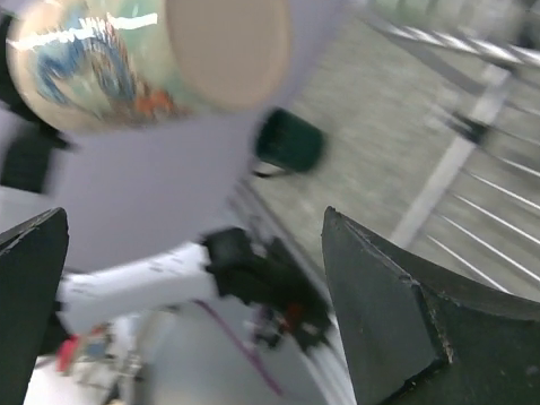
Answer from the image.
Input: Estimate the distance between the camera and the cream-white mug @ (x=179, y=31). (in centimetres) Round it. Return JSON.
Output: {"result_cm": 17}
